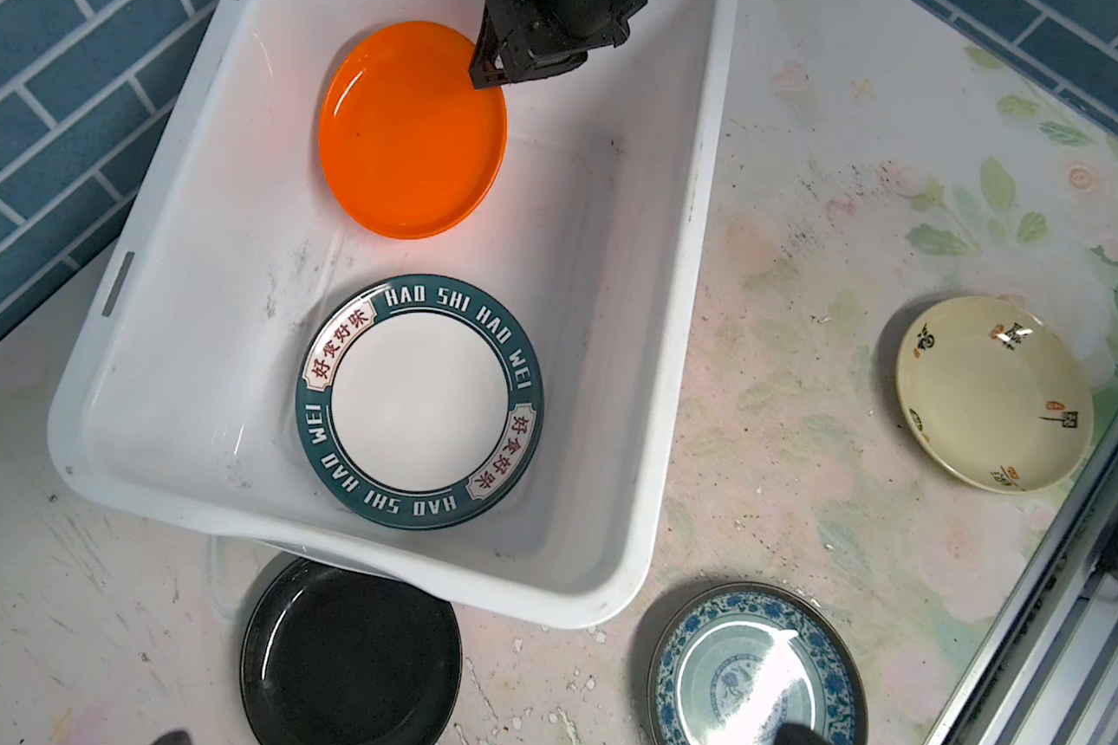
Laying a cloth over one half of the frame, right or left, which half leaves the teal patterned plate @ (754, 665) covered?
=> right
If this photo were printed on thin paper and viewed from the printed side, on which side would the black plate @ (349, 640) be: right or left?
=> left
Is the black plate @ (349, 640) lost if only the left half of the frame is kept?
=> no
